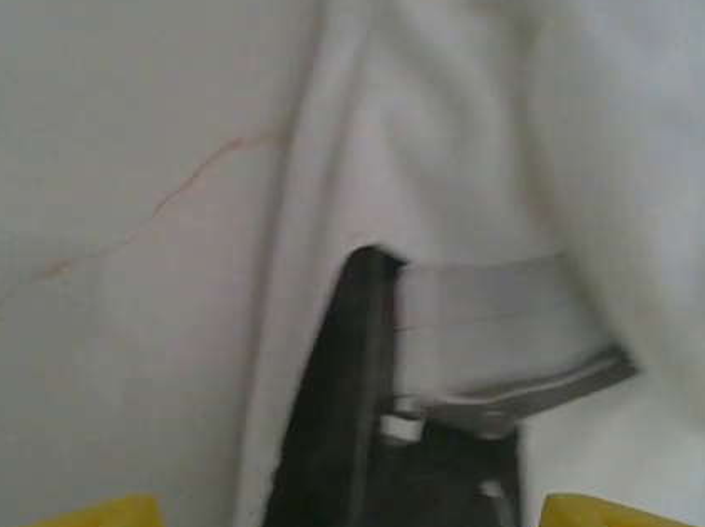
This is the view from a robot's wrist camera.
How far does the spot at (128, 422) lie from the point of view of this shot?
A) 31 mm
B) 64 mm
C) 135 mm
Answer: C) 135 mm
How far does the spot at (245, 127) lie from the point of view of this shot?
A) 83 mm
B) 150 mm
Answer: B) 150 mm
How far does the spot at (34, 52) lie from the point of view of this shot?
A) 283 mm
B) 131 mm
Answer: B) 131 mm
